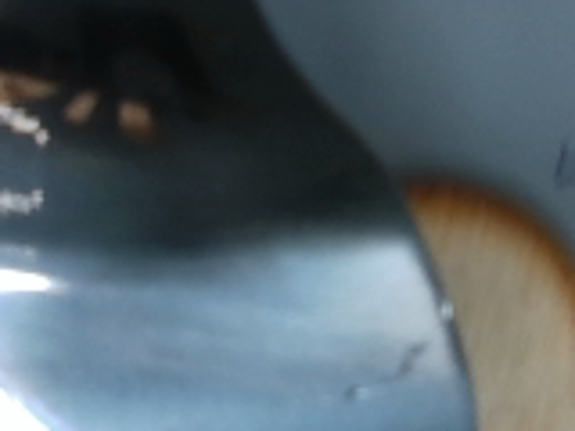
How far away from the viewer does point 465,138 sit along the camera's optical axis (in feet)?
0.567

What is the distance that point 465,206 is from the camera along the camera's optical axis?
17.3cm

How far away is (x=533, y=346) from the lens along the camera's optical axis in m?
0.183

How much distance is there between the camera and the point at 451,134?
0.172 meters

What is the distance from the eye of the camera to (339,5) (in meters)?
0.162

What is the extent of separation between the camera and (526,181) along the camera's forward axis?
0.582ft

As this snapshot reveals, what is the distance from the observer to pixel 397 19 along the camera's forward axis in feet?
0.541

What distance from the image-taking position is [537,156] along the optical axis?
17.7 cm

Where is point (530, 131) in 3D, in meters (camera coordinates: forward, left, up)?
(0.175, -0.039, 0.014)

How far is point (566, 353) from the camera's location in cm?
18.4
